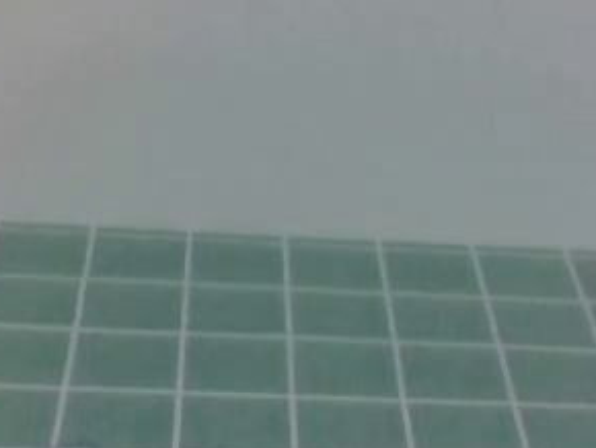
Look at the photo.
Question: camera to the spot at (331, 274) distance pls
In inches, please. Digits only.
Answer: 24.0

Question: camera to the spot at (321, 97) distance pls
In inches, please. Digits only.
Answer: 23.5

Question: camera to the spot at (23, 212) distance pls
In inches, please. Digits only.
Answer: 24.5

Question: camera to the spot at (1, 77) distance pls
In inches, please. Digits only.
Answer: 23.0

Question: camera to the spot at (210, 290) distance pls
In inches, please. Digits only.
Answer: 23.1

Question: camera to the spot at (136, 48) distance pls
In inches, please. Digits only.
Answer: 22.8

